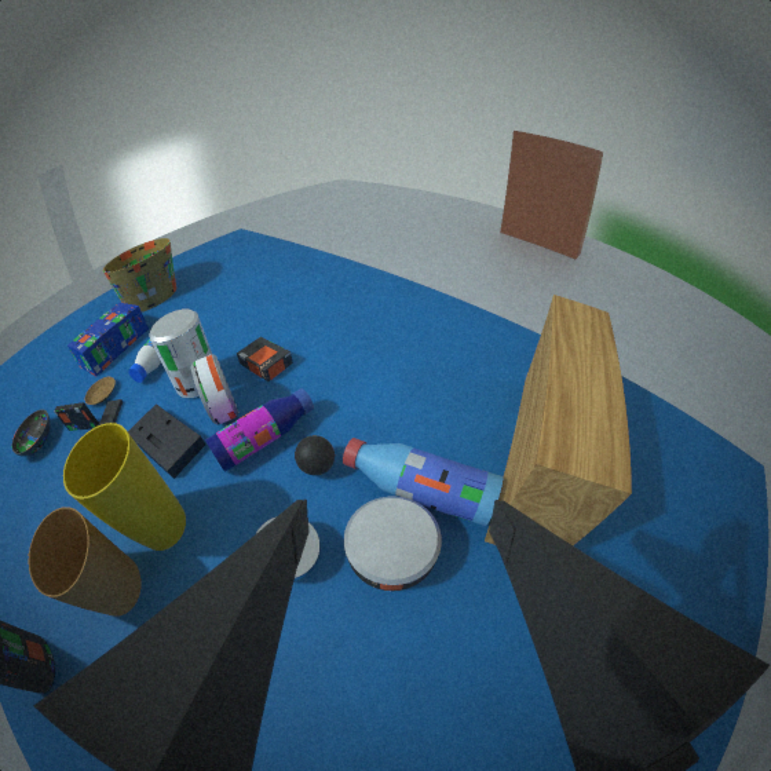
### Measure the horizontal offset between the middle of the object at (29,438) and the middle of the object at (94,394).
about 0.16 metres

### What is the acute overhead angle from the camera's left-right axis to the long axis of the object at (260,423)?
about 43 degrees

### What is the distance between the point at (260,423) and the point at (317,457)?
about 0.08 metres

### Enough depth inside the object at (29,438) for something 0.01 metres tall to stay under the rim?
yes

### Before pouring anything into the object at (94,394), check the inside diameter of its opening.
about 0.06 metres

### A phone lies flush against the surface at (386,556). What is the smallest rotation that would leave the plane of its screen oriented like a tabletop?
about 0 degrees

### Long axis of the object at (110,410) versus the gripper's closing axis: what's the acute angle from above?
about 76 degrees

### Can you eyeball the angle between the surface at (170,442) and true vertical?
about 89 degrees

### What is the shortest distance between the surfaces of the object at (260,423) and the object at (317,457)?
about 0.03 metres

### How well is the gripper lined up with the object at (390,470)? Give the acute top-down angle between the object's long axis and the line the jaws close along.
about 23 degrees

